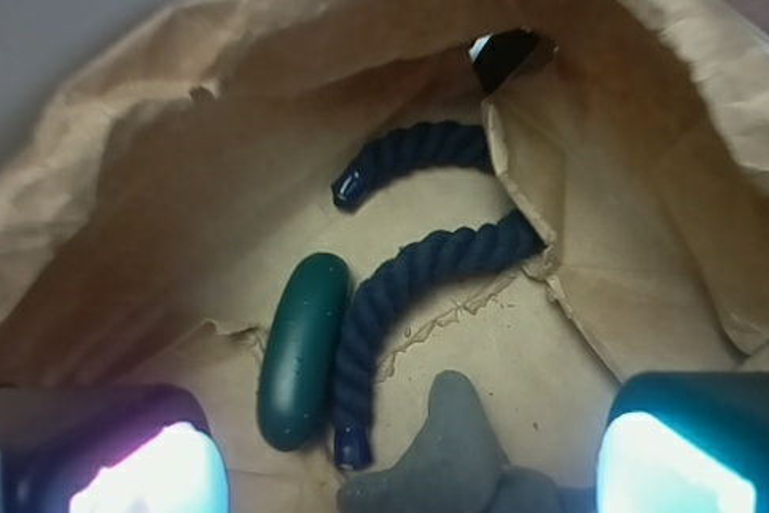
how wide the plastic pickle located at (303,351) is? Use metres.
0.024

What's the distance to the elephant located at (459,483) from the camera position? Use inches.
6.1

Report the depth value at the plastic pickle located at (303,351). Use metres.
0.181

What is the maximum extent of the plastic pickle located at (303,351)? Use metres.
0.071

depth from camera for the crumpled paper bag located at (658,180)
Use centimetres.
18.8

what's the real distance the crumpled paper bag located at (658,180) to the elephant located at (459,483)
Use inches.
4.9

